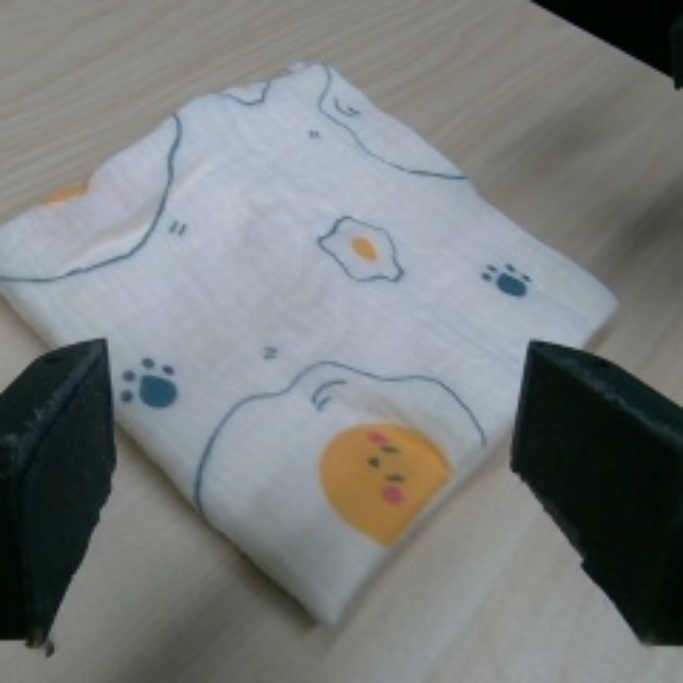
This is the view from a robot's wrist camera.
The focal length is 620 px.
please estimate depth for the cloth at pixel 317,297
Roughly 18.3 centimeters from the viewpoint.
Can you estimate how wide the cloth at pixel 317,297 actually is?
I'd estimate 14.0 centimeters.
